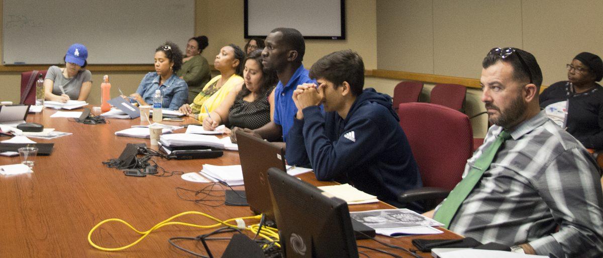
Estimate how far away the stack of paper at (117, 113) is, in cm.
409.4
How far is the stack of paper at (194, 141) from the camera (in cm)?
277.0
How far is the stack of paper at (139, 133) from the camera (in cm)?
323.4
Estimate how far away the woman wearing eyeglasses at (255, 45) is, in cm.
632.0
